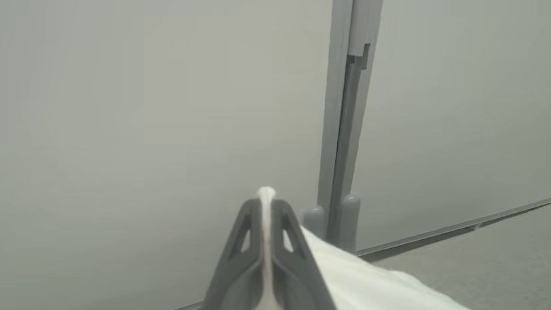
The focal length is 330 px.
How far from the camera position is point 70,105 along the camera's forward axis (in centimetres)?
31.5

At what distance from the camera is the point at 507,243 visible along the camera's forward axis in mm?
311

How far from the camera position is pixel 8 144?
30.7cm

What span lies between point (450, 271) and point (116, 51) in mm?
363

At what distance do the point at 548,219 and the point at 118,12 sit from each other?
1.594ft

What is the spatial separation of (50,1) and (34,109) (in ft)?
0.32

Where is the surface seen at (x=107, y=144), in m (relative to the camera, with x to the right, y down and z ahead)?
(-0.176, -0.011, 0.342)

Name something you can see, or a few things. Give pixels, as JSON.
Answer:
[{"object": "upright post", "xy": [346, 132]}]

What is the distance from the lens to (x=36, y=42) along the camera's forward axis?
28.4 centimetres

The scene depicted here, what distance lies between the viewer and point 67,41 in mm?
292

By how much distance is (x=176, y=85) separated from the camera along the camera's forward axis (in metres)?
0.34

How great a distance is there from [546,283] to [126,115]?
0.42 meters

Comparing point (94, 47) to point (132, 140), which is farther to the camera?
point (132, 140)

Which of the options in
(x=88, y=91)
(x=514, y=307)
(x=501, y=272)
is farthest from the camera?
(x=88, y=91)

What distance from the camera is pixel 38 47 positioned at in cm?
28.6

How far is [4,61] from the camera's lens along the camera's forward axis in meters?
0.28

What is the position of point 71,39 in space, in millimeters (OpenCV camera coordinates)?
(-180, -102, 293)

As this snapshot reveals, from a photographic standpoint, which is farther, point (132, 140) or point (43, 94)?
point (132, 140)
